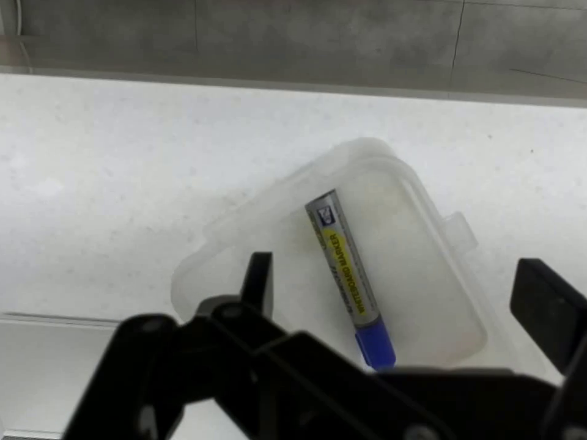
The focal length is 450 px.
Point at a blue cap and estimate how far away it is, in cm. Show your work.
Pixel: (377, 344)
Endpoints: (362, 352), (389, 340)
Span in the image = sqrt((389 - 362)^2 + (352 - 340)^2) = 30 px
Physical span: about 1.8 cm
Depth = focal length * physical span / span in the image = 450 * 1.8 / 30 = 27.0 cm
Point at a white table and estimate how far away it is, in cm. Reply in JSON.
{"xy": [71, 184], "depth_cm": 26.5}
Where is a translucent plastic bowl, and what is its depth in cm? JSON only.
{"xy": [425, 287], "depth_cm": 27.6}
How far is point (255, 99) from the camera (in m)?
0.240
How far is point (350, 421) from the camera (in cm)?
7.3
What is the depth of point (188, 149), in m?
0.252
